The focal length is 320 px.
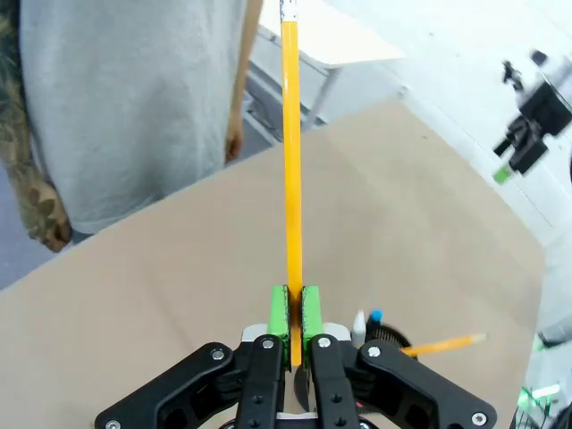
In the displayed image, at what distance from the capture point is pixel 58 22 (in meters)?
0.221

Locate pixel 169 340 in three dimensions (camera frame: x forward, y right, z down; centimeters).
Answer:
(28.9, -11.4, 11.9)

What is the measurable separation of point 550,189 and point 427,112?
773 mm

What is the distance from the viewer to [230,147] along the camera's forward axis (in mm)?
627

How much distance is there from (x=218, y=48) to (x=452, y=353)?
0.525m

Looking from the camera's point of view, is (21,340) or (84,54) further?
(84,54)

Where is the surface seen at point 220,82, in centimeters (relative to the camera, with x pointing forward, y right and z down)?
(43.9, -9.5, -19.9)

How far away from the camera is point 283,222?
0.420m

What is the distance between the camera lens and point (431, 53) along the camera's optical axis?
1.362 metres

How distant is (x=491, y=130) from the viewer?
1335mm

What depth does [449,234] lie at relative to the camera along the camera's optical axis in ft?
1.733

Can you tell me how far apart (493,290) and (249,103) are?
1.664 metres

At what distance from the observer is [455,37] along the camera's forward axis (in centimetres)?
124.0

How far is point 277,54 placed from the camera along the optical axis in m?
2.002

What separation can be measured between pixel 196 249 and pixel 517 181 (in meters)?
1.626

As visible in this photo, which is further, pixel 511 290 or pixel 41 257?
pixel 41 257

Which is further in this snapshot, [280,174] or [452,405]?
[280,174]
